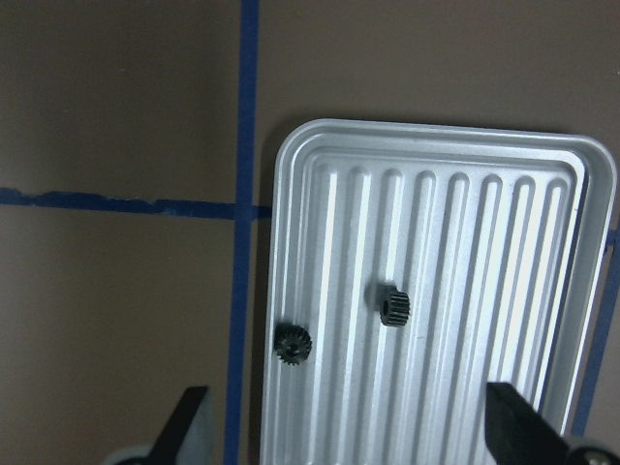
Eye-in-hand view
How much more must the gripper move forward for its fingers to be level with the small dark gear located at (294, 343)? No need to be exact. Tell me briefly.
Something like 119 mm.
Should the end effector go left or right so it's aligned with the small dark gear located at (294, 343)? Tell me briefly.
Left, I think.
